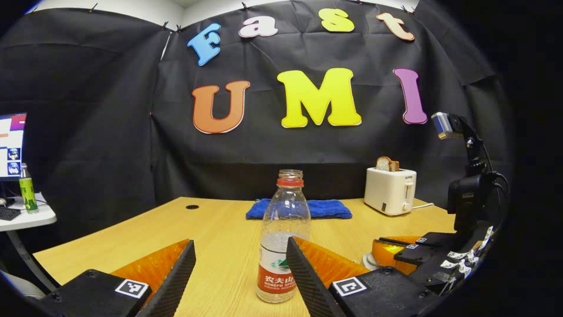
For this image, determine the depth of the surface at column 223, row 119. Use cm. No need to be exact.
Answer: 79 centimetres
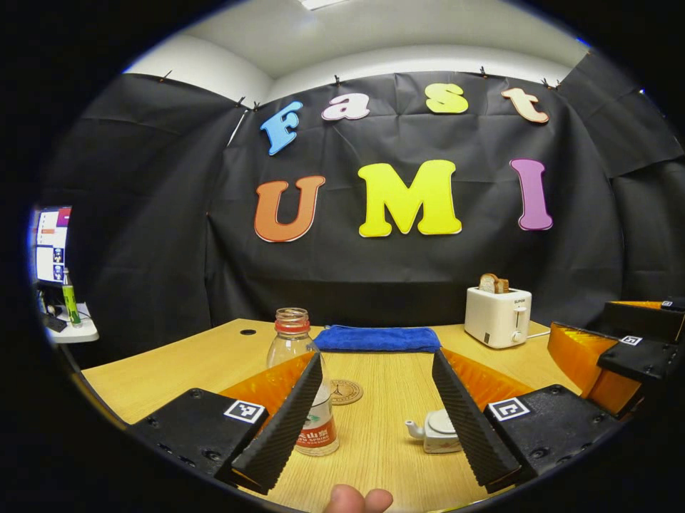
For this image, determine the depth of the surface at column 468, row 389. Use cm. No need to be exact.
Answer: 8 centimetres
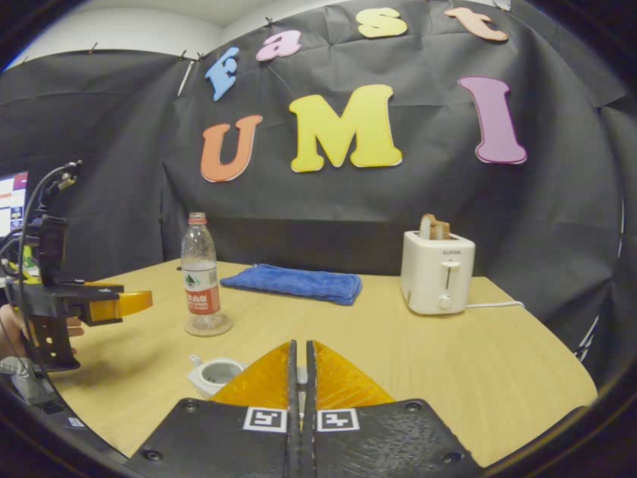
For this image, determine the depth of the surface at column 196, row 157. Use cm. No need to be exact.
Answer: 94 centimetres
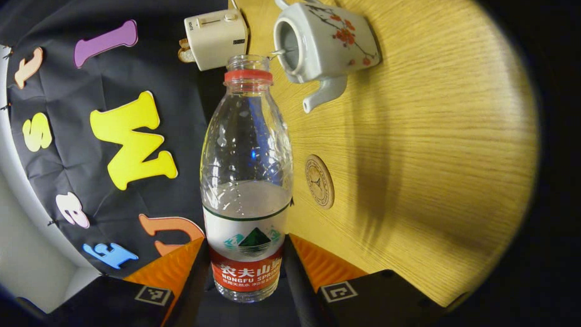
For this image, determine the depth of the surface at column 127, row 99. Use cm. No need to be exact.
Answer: 47 centimetres
